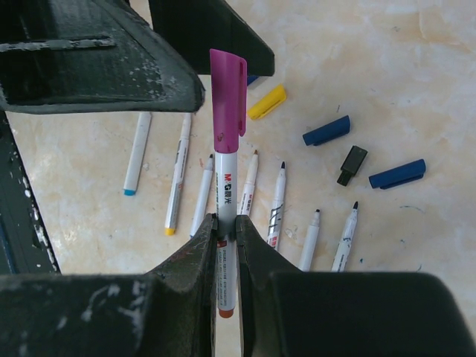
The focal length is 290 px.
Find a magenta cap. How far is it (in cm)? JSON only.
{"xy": [228, 71], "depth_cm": 11.3}
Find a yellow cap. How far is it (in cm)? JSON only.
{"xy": [277, 96], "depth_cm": 27.0}
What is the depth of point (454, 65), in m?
0.234
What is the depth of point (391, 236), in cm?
23.6
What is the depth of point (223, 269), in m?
0.148
